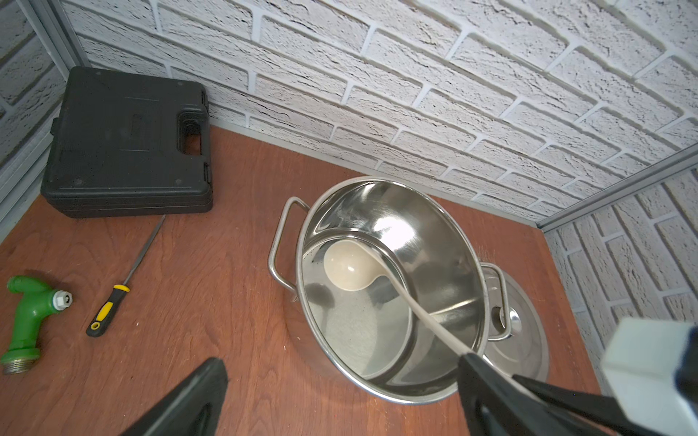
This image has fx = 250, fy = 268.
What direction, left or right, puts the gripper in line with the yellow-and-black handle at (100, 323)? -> left
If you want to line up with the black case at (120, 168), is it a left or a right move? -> left
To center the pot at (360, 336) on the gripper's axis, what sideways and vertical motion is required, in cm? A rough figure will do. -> 3 centimetres to the right, 25 centimetres down
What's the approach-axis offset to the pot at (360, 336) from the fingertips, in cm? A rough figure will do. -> 22 centimetres
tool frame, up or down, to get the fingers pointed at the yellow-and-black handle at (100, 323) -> down
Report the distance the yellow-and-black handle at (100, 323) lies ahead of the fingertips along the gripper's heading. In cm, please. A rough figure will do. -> 16 centimetres
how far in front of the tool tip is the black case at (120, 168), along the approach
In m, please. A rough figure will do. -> 0.28 metres
